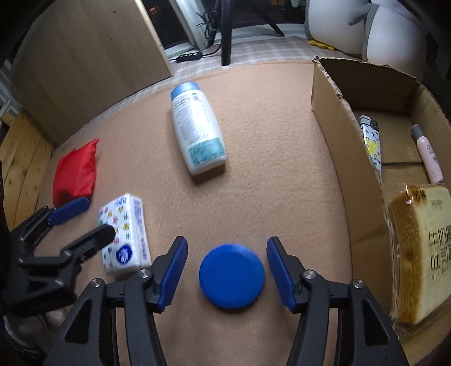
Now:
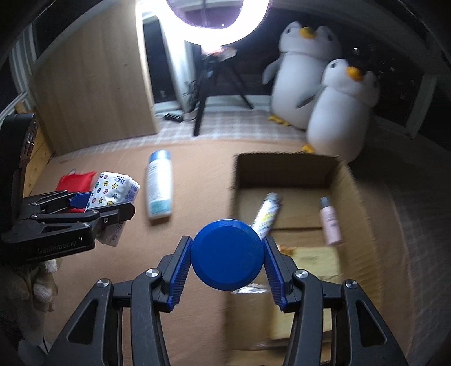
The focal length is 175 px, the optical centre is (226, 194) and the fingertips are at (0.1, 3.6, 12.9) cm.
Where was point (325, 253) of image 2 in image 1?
[443, 195]
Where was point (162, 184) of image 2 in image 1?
[200, 118]
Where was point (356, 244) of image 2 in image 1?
out of view
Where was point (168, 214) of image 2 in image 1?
[222, 160]
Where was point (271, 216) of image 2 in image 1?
[377, 146]
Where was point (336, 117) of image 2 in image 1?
[398, 36]
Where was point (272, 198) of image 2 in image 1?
[368, 123]
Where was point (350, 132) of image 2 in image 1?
[414, 55]
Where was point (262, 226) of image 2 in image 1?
[376, 159]
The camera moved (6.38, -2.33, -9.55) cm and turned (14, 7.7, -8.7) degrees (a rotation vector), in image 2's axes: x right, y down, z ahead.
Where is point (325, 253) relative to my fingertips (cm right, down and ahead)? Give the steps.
In image 1: (443, 195)
Lens distortion: too large to triangulate
Depth ≈ 16.8 cm
Right of the camera ≈ 11.3 cm
Down from the camera ≈ 6.7 cm
From the fingertips = (right, down, depth) - fingertips = (11.3, 6.7, 16.8) - (0.1, 3.6, 12.9) = (11.2, 3.1, 3.9) cm
Would the fingertips close on that exact spot? no
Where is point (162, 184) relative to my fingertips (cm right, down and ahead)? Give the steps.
In image 1: (200, 118)
Lens distortion: too large to triangulate
Depth ≈ 26.9 cm
Right of the camera ≈ -10.2 cm
Down from the camera ≈ -1.7 cm
From the fingertips = (right, down, depth) - fingertips = (-10.2, -1.7, 26.9) - (0.1, 3.6, 12.9) = (-10.3, -5.3, 14.0) cm
Would the fingertips close on that exact spot? no
